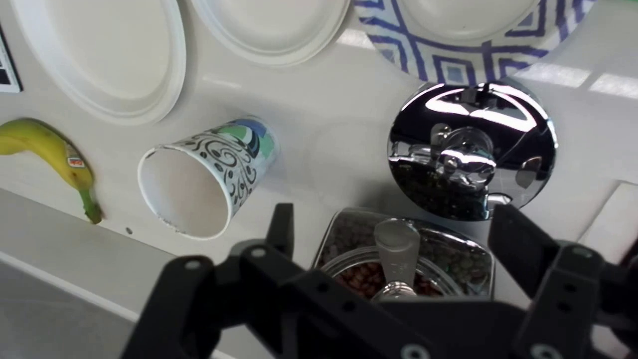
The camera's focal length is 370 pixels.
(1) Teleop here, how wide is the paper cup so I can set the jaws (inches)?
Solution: I'd say 2.8 in.
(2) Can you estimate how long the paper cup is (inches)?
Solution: It's about 4.4 in long.
